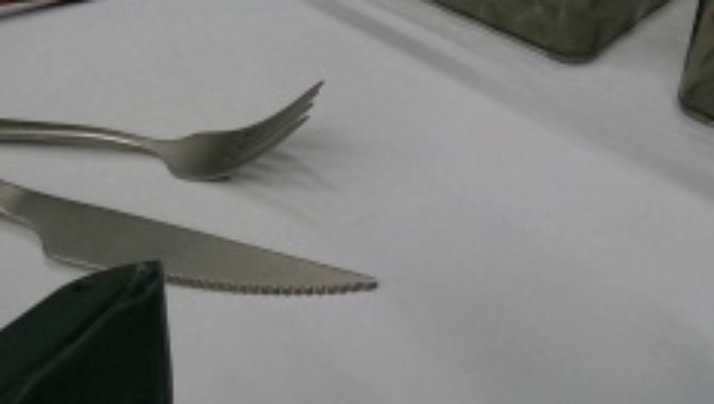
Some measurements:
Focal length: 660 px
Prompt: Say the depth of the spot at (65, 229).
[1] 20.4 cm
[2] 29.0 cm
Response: [1]

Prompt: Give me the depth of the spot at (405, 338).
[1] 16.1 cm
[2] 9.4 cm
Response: [1]

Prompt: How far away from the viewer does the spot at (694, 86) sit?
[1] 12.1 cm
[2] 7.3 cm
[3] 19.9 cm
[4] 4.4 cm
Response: [3]

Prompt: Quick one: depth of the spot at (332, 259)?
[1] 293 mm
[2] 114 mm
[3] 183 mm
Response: [3]

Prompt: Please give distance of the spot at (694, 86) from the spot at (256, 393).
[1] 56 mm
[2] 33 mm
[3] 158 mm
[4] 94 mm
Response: [3]

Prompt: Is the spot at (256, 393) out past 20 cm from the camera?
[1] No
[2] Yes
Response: [1]

